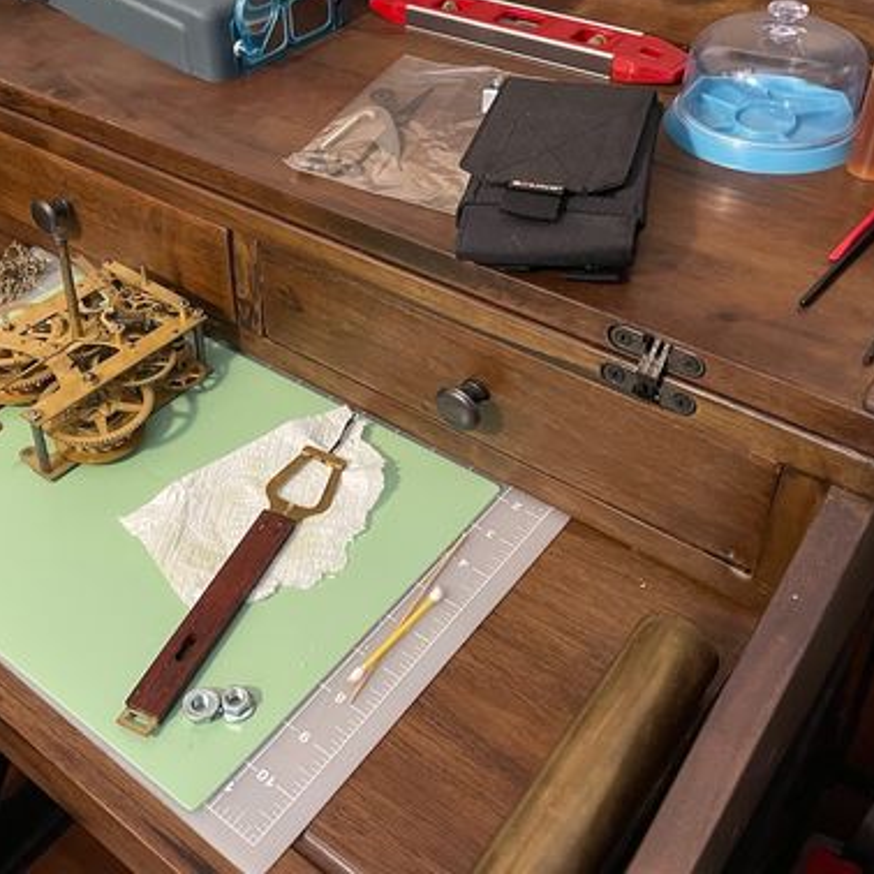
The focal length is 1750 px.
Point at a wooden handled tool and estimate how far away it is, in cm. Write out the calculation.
Pixel: (227, 593)
Opposite edges: (130, 729), (352, 417)
Span in the image = √((352 - 130)² + (729 - 417)²) = 383 px
Actual span ≈ 21.8 cm
Distance = focal length × actual span / span in the image = 1750 × 21.8 / 383 = 99.6 cm
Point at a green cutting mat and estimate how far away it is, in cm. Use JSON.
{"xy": [98, 572], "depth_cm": 104.0}
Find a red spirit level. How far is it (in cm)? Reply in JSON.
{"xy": [532, 33], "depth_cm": 119.1}
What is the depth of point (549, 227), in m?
0.988
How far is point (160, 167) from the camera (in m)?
1.147
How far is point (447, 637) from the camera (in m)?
0.995
